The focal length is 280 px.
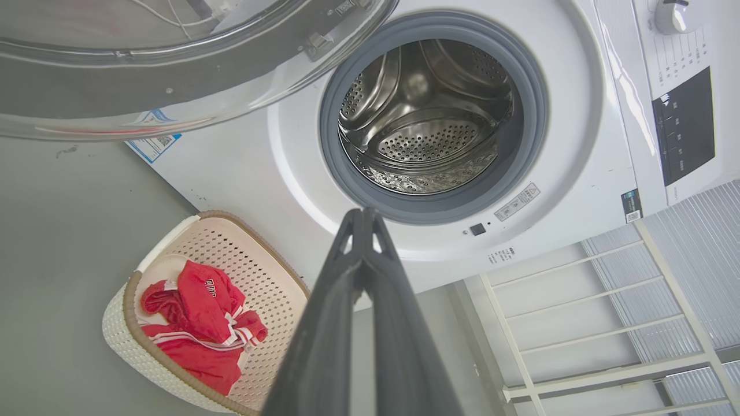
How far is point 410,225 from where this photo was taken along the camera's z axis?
1.810 ft

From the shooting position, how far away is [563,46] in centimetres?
35.7

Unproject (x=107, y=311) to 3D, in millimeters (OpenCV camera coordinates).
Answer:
(-344, 149, 360)

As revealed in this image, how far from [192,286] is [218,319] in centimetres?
7.7

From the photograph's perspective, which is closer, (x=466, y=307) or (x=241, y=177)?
(x=241, y=177)

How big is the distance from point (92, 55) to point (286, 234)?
16.44 inches

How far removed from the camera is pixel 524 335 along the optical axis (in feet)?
6.041

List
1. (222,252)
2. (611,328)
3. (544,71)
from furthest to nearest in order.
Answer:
(611,328)
(222,252)
(544,71)

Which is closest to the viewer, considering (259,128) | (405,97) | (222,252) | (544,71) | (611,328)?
(544,71)

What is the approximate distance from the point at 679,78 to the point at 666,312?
5.767 ft

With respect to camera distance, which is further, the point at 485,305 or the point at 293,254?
the point at 485,305

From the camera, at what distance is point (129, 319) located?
1.007 ft

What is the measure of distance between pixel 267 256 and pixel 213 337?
0.159 meters

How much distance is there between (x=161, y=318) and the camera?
43.6 cm

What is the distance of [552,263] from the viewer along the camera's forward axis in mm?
1726

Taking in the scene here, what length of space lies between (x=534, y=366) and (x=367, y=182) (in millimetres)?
2004

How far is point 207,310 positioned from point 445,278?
1.446 ft

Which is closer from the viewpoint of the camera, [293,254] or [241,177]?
[241,177]

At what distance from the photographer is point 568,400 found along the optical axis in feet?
5.489

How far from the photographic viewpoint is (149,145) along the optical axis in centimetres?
50.1

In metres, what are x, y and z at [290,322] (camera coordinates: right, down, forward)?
(-0.154, 0.246, 0.562)

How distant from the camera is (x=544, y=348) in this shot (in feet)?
5.731

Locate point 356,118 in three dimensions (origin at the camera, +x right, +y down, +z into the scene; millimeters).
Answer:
(-33, -235, 823)
